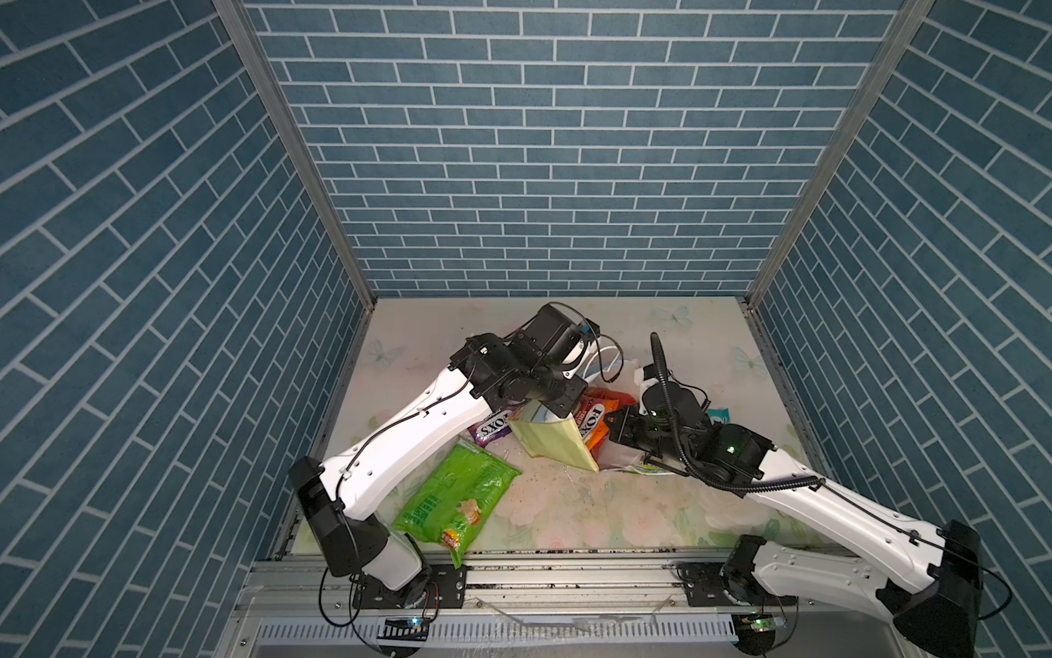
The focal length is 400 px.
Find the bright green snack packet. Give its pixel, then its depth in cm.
(449, 508), 80.4 cm
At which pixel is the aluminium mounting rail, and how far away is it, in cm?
(515, 608), 73.7 cm
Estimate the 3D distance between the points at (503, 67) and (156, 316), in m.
0.719
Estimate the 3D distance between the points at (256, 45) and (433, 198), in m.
0.416
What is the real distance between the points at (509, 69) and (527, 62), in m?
0.039
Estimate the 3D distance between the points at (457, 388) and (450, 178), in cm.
69.4
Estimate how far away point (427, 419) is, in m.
0.435
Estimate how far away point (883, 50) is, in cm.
76.2
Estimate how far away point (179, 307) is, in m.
0.620
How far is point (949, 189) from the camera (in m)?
0.667
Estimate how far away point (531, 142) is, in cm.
90.2
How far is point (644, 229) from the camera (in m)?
1.078
